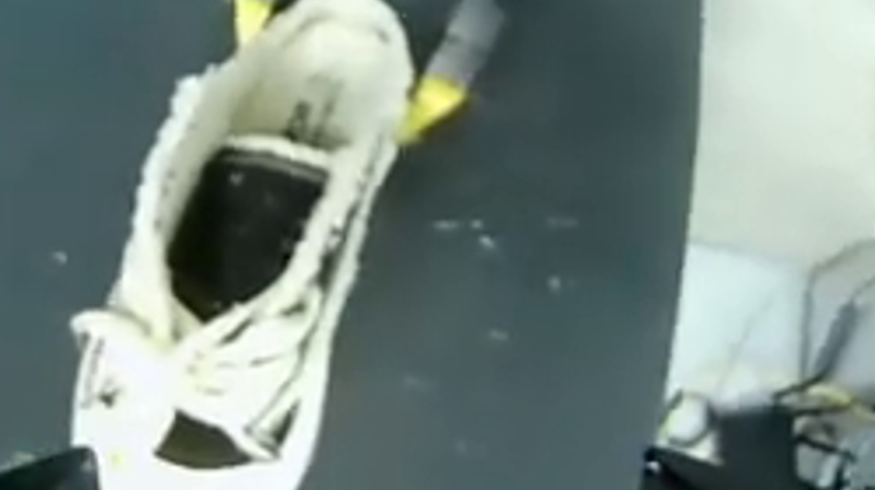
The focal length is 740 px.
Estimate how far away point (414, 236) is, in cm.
34.5
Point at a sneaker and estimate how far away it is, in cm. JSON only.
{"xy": [201, 379], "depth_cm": 23.8}
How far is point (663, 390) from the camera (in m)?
0.327
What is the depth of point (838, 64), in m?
1.338
